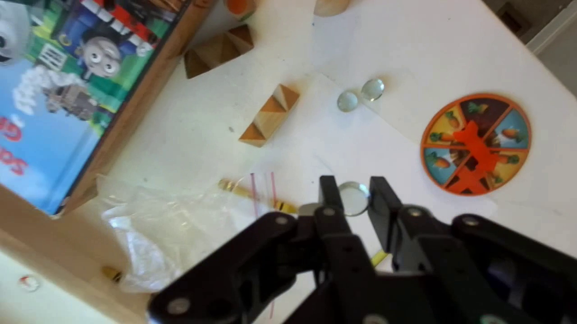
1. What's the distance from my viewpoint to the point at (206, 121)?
31.1 centimetres.
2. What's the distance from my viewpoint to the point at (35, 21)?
23.0 centimetres.
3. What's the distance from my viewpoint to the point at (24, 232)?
34.4 centimetres.
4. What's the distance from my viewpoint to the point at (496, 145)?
29.6 centimetres.
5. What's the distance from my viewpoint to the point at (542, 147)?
29.7 centimetres.
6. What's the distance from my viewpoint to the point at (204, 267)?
9.5 centimetres.
